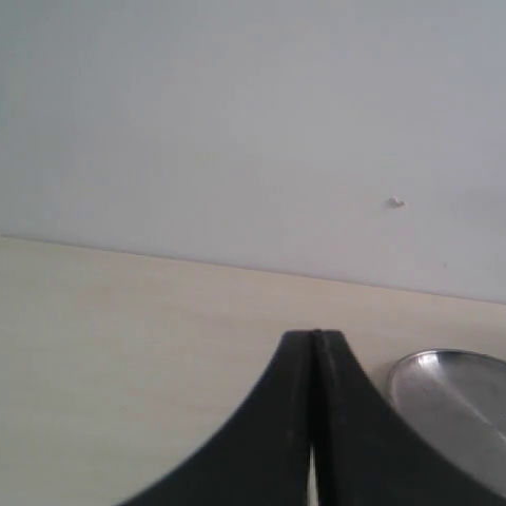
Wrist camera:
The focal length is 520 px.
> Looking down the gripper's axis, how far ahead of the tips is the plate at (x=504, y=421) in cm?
28.3cm
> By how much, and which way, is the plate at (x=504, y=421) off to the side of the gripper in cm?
Right by 17.3cm
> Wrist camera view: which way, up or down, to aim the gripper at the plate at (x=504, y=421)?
Down
